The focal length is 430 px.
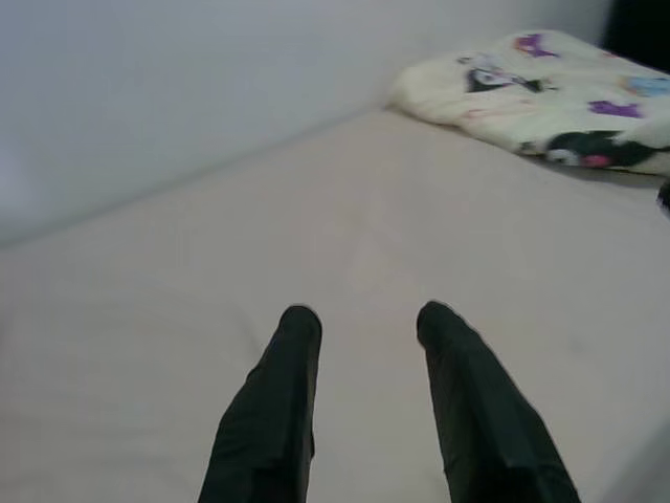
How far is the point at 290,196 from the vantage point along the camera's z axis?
0.81 meters

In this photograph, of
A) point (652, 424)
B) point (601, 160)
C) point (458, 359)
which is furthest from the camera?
point (601, 160)

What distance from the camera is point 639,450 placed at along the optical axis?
0.44 meters

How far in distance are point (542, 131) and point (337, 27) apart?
0.47 meters

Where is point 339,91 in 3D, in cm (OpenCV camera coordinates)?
(0.5, -36.4, 99.5)

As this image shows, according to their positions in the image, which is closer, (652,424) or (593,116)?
(652,424)

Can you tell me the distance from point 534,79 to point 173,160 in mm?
844

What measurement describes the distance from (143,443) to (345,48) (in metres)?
0.85

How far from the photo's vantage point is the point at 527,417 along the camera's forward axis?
0.229 feet

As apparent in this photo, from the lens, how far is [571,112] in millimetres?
872

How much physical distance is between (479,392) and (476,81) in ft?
3.50

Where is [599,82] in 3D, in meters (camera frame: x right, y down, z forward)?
(0.613, -0.390, 0.998)

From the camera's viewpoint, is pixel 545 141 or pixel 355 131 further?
pixel 355 131

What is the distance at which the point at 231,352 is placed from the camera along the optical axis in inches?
21.61

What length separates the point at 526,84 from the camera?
0.99m

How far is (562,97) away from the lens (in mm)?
930

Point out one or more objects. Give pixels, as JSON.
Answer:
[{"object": "cream bed sheet", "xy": [210, 283]}, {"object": "plain white wall", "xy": [178, 84]}]

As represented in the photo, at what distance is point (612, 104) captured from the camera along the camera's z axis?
2.983 feet
